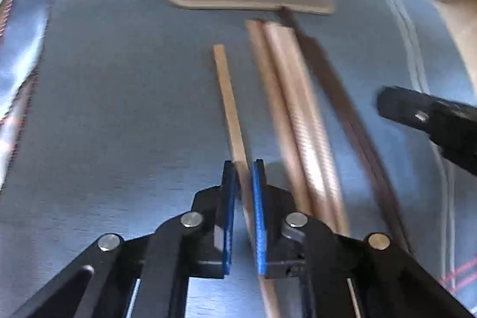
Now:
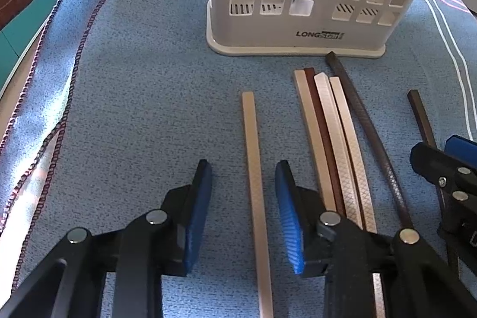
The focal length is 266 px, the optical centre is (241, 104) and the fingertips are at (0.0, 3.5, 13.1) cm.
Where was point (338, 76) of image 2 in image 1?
[290, 27]
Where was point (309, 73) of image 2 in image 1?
[262, 24]
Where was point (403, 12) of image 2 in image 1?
out of view
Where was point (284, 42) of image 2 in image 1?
out of view
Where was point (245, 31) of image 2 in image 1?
out of view
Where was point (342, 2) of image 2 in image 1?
out of view
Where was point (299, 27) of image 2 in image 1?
out of view
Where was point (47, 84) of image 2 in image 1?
[17, 41]
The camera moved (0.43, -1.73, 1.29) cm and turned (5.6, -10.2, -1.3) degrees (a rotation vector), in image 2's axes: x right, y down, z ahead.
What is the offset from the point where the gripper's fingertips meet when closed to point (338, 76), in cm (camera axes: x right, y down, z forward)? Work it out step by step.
Same point in image 1: (290, 27)
Lens distortion: too large to triangulate
Estimated depth ≈ 16.4 cm
Right of the camera ≈ 6.3 cm
Down from the camera ≈ -1.8 cm
Offset = (right, down, depth) − fingertips = (6.3, -1.8, 16.4) − (0.0, 3.5, 13.1) = (6.3, -5.3, 3.3) cm
Between the fingers? no
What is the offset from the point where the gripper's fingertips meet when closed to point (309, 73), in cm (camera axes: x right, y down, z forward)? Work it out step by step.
Same point in image 1: (262, 24)
Lens distortion: too large to triangulate
Estimated depth ≈ 16.2 cm
Right of the camera ≈ 4.3 cm
Down from the camera ≈ -1.9 cm
Offset = (right, down, depth) − fingertips = (4.3, -1.9, 16.2) − (0.0, 3.5, 13.1) = (4.3, -5.4, 3.1) cm
Between the fingers? no
